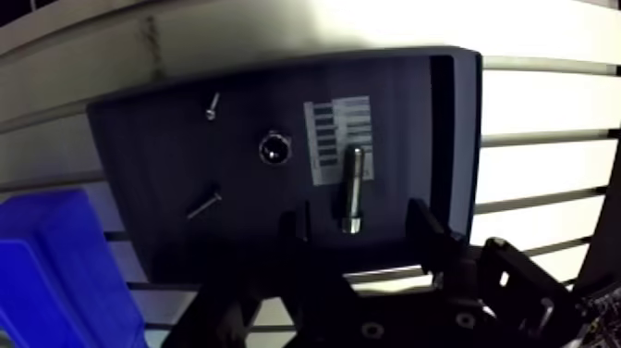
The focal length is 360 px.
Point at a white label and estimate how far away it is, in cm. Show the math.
Position in the image: (337, 137)
Endpoints: (307, 144), (372, 137)
Apparent size = √((372 − 307)² + (144 − 137)²) = 65 px
Real size ≈ 3.6 cm
Distance from the camera = focal length × real size / apparent size = 360 × 3.6 / 65 = 19.9 cm
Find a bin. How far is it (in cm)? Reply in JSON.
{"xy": [47, 269], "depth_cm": 16.9}
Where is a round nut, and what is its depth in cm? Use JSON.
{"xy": [275, 148], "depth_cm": 19.4}
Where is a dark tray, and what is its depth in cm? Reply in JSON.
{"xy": [166, 148], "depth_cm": 20.1}
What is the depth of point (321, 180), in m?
0.208
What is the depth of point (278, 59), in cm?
18.5
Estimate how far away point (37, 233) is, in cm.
16.7
